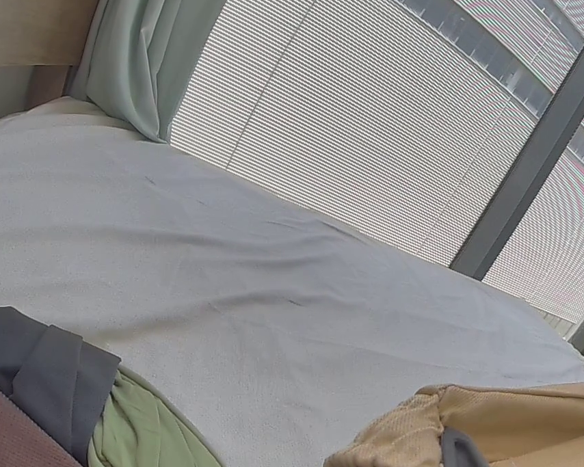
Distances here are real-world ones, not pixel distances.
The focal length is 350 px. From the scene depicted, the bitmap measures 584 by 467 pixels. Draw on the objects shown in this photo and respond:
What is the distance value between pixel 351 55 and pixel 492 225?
0.91m

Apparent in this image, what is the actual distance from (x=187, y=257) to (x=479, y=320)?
0.79m

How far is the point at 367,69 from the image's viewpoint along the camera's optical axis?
3.704ft

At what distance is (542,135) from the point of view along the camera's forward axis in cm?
122.0

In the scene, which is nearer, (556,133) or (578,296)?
(556,133)

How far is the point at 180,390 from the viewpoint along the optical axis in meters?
0.34

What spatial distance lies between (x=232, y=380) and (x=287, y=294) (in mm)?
236

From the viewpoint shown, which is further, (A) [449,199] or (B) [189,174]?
(A) [449,199]

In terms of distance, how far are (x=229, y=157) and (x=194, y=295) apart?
781 mm

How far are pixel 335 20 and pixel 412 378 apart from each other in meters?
1.07

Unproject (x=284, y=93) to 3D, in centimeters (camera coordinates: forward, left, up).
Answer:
(113.3, 4.2, 44.6)

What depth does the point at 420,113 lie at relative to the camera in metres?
1.21

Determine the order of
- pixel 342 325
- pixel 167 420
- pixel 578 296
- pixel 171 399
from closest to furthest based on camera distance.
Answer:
pixel 167 420 → pixel 171 399 → pixel 342 325 → pixel 578 296

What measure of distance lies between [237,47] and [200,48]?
0.14 meters

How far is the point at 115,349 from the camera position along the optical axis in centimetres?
35.1

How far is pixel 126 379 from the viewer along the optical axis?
0.30 m

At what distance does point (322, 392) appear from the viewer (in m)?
0.42

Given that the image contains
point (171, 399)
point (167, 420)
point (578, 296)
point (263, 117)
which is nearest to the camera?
point (167, 420)

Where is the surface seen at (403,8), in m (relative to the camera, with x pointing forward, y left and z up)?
(1.052, -0.322, 0.771)

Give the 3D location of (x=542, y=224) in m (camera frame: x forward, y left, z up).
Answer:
(1.325, -1.111, 0.052)

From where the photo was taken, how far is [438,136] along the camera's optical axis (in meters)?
1.25

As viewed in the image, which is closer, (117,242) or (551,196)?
(117,242)

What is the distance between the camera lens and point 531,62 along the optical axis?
1151 mm
